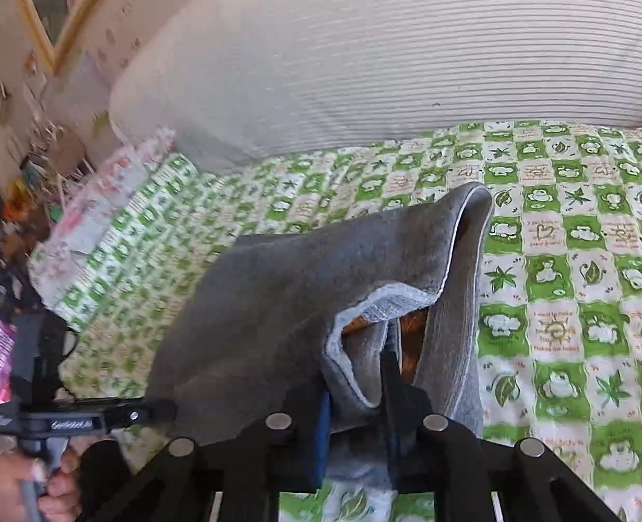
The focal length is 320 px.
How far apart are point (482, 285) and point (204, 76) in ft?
2.023

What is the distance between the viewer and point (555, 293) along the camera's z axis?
7.45 inches

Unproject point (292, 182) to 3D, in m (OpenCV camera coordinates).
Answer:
(-0.045, -0.119, 0.483)

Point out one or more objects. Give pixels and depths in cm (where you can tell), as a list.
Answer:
- pants [273, 308]
- large striped cushion [410, 47]: 38.6 cm
- quilt [619, 298]: 15.5 cm

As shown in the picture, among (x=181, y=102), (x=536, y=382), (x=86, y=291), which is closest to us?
(x=536, y=382)

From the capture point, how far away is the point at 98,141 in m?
1.238

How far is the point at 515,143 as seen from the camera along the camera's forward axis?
0.320m

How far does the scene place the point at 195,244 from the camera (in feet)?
1.666

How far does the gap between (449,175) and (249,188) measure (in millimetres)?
335

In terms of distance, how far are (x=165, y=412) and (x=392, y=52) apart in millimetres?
510

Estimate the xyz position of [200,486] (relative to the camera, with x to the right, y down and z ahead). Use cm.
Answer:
(-3.2, 5.5, 6.1)

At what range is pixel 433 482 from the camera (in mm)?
60

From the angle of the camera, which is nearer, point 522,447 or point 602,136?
point 522,447

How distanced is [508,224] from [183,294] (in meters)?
0.419

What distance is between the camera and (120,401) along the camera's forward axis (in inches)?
6.43

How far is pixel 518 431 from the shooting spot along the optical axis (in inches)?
5.67

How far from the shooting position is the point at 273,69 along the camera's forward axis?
48.9 centimetres

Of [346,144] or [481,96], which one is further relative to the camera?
[346,144]
